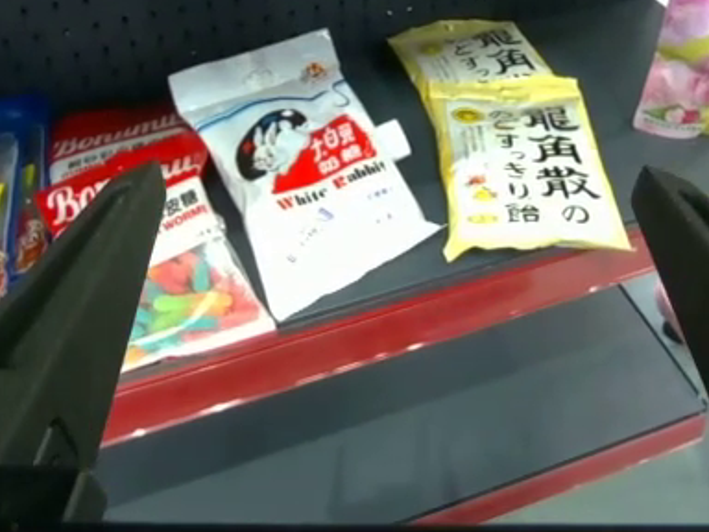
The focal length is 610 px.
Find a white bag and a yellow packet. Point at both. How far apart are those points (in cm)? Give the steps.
White bag: pixel (270, 106), depth ≈ 46.9 cm
Yellow packet: pixel (528, 191), depth ≈ 44.3 cm
Gap across the image ≈ 20.4 cm
Depth gap = 46.9 - 44.3 = 2.6 cm
Straight-line distance = sqrt(gap across the image^2 + depth gap^2) = sqrt(20.4^2 + 2.6^2) = 20.6 cm
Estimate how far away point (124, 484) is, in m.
0.69
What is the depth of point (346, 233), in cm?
42.1
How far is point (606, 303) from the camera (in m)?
0.84
